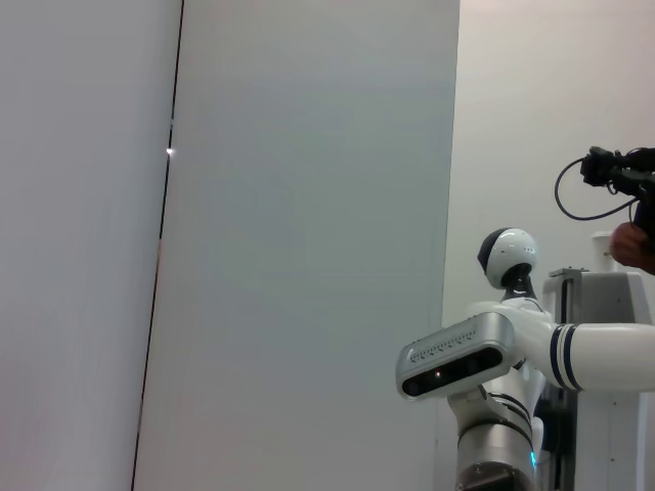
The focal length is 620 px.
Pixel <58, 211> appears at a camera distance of 0.6 metres.
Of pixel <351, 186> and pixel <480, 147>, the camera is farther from pixel <480, 147>.
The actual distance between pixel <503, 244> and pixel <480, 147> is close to 0.6 metres.
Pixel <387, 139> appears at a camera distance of 0.8 metres.
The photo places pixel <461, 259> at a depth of 2.4 metres.
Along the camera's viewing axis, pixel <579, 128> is 2.4 metres out.
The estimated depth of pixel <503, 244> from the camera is 2.0 metres.
